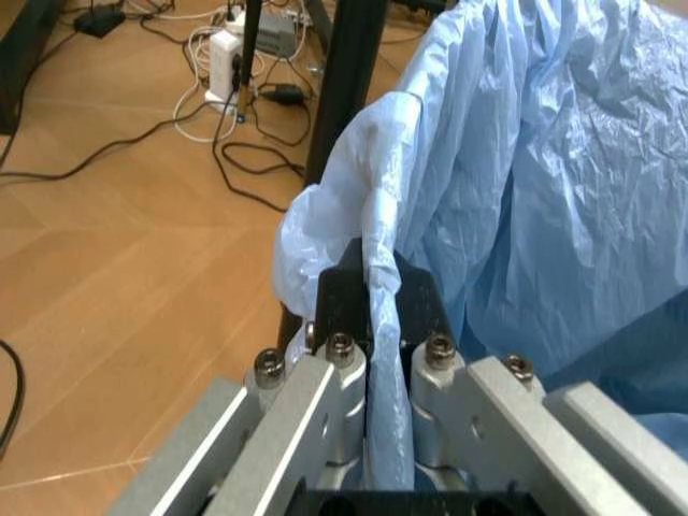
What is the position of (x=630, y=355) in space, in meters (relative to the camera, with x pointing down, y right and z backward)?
(0.036, 0.150, -0.180)

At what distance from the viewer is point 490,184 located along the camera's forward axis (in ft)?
0.54

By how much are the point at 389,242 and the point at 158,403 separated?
0.61 m

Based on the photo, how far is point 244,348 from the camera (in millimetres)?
674

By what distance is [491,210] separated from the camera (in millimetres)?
168

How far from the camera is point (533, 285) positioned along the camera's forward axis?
0.596 ft

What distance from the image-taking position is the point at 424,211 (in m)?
0.16

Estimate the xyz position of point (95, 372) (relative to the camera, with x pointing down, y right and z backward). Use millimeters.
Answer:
(140, -422, -587)

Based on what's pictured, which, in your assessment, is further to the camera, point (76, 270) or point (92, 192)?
point (92, 192)

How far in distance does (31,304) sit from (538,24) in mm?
816

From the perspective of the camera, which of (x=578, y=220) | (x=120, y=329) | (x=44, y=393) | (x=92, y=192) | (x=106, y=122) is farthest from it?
(x=106, y=122)

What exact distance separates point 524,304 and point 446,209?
2.41 inches

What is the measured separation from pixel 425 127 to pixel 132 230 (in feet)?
2.66

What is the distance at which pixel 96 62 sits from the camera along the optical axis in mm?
1093

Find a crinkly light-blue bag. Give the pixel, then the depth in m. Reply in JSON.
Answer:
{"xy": [538, 183], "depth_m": 0.166}

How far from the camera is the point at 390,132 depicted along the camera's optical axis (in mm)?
114

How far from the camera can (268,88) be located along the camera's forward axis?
4.048ft

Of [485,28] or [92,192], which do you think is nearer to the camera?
[485,28]
